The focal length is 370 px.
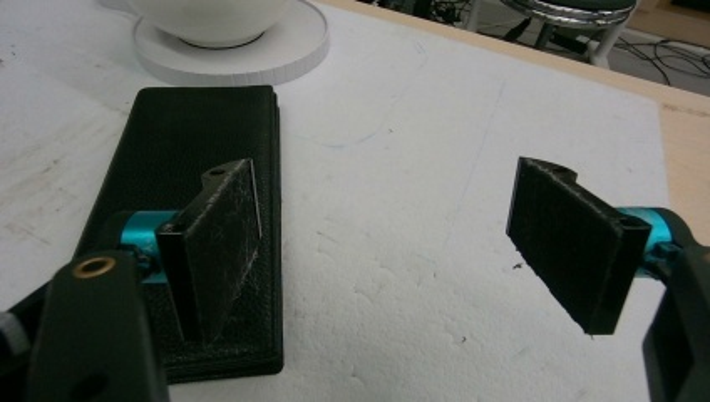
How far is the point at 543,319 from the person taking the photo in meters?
0.175

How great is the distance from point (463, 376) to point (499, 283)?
0.172 ft

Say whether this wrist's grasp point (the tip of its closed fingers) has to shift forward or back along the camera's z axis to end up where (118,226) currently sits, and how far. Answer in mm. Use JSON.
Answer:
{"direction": "back", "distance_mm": 31}

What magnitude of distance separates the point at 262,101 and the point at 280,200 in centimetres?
8.0

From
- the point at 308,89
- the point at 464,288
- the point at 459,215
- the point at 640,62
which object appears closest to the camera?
the point at 464,288

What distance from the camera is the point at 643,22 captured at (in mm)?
1851

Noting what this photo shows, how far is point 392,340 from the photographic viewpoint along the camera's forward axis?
163 mm

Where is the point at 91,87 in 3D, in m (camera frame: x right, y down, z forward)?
(-0.198, -0.085, 0.272)

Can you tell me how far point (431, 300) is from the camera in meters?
0.177

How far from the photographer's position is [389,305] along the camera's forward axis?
0.174 metres

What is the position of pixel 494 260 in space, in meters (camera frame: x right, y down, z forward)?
(0.075, 0.032, 0.194)

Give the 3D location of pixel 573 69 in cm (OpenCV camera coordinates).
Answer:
(20.5, -12.3, 33.9)

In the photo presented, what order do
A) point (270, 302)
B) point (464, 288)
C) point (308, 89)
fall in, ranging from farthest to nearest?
point (308, 89), point (464, 288), point (270, 302)

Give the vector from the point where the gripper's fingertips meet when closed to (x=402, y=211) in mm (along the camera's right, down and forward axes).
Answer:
(19, 0, 100)

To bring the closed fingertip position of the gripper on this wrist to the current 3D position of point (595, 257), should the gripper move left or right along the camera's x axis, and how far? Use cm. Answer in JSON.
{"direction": "right", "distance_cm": 4.4}

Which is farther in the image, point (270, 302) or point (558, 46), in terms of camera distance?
point (558, 46)

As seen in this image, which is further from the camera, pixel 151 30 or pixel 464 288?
pixel 151 30

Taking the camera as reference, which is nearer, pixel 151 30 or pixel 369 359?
pixel 369 359

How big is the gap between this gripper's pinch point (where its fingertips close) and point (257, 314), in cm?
7.6

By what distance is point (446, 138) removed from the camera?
258 mm

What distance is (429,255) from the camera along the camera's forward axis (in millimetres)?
194

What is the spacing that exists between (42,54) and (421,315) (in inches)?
14.13

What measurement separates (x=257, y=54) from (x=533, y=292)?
0.261 meters

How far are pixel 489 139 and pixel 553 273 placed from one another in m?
0.184

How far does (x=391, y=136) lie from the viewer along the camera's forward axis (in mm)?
256

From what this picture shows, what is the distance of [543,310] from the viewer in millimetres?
177

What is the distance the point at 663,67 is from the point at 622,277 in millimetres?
2139
